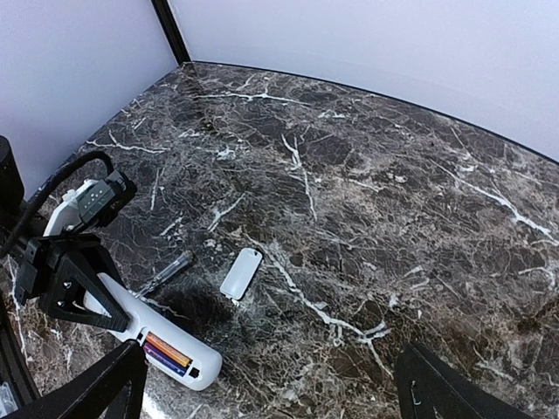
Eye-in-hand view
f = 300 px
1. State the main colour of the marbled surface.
The marbled surface is mainly dark grey-brown.
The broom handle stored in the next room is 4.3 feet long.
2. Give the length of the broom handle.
4.3 feet
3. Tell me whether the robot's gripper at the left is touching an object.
Yes, it is.
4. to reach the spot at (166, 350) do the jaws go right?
no
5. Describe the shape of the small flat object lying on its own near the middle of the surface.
A rounded rectangle
